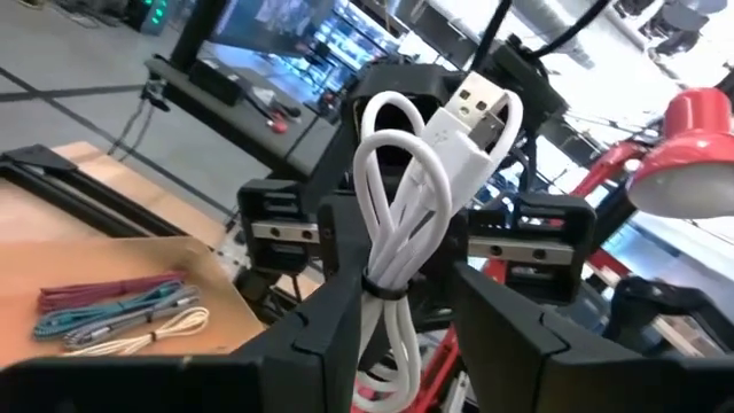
> The red lamp is how far from the camera? No need to be exact. Tell me briefly.
Estimated at 37 centimeters.
> Does the red lamp lie left or right of the jaws? Tell me briefly.
My answer: right.
